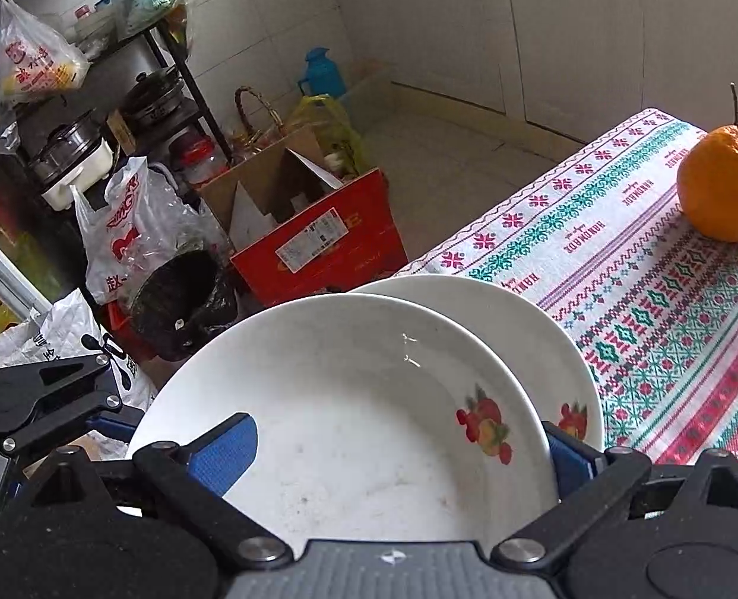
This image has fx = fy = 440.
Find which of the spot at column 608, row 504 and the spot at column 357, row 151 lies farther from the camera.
the spot at column 357, row 151
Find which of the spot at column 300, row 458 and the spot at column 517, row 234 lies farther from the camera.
the spot at column 517, row 234
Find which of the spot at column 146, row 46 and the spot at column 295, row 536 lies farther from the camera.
the spot at column 146, row 46
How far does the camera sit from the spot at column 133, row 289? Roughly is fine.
106 centimeters
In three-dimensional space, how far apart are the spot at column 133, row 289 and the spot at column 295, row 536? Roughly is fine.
110 centimeters
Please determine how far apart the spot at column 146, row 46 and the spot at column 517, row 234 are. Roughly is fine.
152 centimeters
